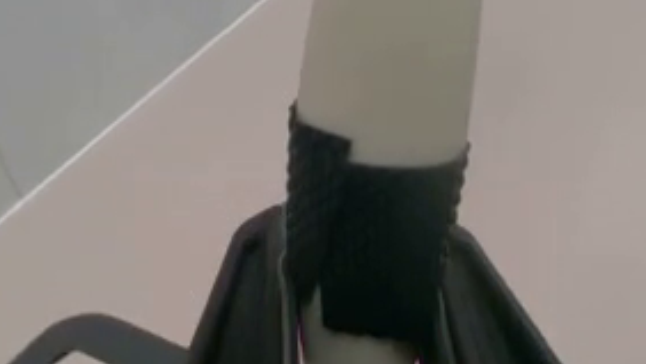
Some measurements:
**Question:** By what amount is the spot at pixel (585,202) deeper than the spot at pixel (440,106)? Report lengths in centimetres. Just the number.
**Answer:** 48.8

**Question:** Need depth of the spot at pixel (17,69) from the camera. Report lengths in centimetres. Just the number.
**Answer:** 63.0

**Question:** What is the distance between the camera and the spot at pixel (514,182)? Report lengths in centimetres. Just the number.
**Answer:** 60.2

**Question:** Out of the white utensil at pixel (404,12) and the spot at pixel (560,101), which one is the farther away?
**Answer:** spot at pixel (560,101)

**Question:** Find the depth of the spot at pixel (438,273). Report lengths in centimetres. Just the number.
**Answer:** 9.0

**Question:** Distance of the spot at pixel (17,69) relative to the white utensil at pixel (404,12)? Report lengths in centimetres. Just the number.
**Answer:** 62.0

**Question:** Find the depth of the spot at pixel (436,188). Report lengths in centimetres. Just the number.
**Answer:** 8.3

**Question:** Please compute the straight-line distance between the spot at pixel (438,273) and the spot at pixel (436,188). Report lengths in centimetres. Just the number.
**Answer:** 1.2

